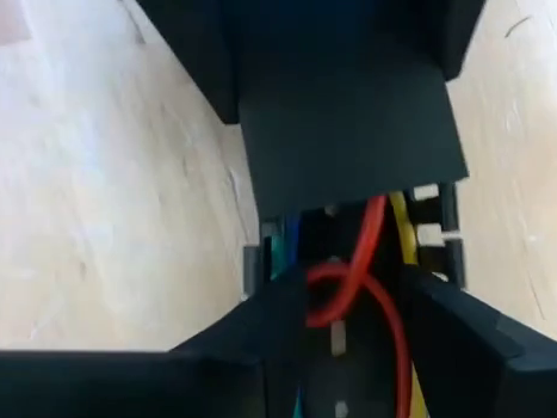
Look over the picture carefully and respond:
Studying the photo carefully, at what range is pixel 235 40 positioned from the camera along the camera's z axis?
89 mm

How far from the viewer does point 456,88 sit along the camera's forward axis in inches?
4.99

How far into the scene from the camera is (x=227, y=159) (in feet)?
0.419

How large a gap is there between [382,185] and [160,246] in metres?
0.074

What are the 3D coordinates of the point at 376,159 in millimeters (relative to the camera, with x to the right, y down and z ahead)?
(22, -11, 84)

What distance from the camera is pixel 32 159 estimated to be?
13.2 centimetres

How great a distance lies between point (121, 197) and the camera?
0.128 m

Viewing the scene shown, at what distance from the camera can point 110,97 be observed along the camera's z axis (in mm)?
132

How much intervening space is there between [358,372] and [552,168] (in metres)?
0.098

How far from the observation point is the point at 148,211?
12.6cm

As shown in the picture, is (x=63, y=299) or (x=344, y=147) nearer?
(x=344, y=147)

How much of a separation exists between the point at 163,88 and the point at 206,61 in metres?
0.052

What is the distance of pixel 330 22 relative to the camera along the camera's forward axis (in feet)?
0.286

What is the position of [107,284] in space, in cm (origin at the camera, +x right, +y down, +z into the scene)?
(-5.2, 2.3, 12.5)

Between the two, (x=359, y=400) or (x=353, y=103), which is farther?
(x=359, y=400)

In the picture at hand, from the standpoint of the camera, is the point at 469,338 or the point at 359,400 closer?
the point at 469,338

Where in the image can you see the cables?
(346, 276)

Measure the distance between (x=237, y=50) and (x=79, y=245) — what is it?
0.264ft
